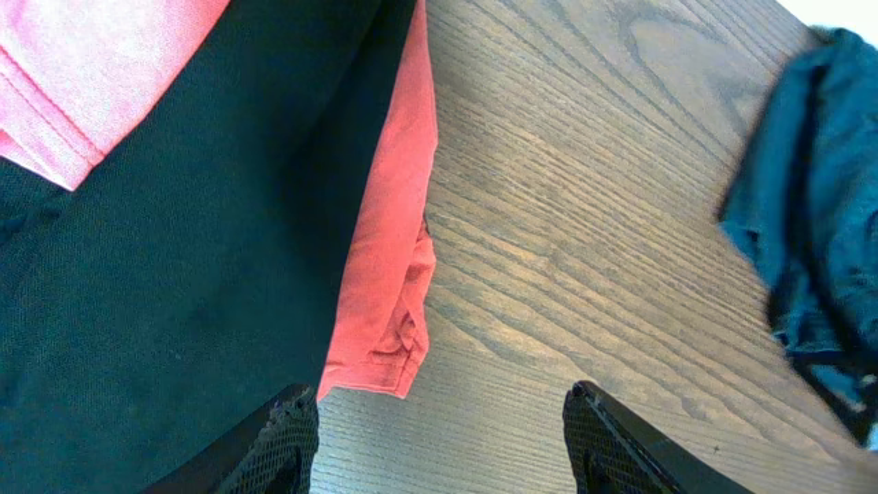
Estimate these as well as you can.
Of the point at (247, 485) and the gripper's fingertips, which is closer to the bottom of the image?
the point at (247, 485)
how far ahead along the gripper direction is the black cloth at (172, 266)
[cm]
9.6
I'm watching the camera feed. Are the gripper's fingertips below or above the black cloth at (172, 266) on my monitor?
below
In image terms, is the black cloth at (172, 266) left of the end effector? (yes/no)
yes
